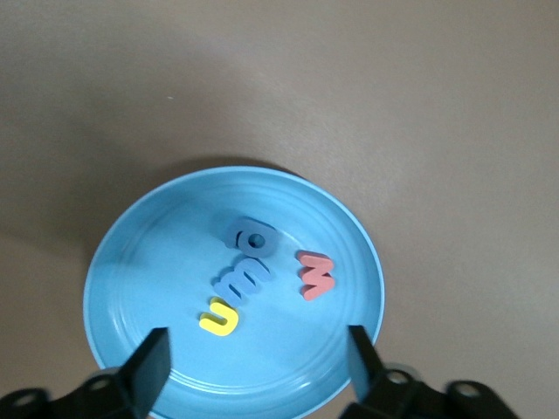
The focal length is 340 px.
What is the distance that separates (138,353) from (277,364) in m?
0.153

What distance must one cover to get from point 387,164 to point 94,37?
0.201 meters

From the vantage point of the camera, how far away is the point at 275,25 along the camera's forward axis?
20.7 cm

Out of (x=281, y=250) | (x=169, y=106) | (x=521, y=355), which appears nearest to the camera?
(x=169, y=106)

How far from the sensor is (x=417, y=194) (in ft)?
0.811

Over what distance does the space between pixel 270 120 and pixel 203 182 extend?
0.196ft

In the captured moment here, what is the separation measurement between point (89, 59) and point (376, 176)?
197mm

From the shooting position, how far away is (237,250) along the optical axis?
0.231 meters

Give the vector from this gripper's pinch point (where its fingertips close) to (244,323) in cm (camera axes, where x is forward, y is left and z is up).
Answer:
(8.3, 1.6, -2.3)

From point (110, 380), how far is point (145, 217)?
0.115m

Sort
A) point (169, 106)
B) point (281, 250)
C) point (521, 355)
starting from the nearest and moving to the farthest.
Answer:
1. point (169, 106)
2. point (281, 250)
3. point (521, 355)

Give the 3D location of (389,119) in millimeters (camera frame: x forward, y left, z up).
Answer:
(231, -74, 63)

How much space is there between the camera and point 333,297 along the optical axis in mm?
249

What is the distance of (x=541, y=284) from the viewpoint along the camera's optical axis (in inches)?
11.12

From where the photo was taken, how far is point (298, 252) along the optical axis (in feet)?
0.778

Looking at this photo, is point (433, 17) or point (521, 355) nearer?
point (433, 17)

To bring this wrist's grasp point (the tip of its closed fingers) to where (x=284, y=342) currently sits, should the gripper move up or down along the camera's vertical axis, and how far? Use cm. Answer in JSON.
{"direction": "down", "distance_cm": 4.0}

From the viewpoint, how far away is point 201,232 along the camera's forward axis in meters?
0.225

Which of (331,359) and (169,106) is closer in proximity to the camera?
(169,106)

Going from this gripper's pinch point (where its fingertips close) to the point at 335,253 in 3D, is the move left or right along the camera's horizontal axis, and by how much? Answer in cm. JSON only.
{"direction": "right", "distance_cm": 4.9}

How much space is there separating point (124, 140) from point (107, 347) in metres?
0.136

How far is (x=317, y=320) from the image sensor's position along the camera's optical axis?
253mm

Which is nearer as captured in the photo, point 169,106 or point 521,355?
point 169,106

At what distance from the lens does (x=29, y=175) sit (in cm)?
20.8

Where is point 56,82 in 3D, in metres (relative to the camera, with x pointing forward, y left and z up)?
(0.198, 0.133, 0.076)

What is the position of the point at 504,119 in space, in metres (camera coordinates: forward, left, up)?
(0.243, -0.162, 0.067)

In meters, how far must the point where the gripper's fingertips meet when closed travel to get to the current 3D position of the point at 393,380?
0.075
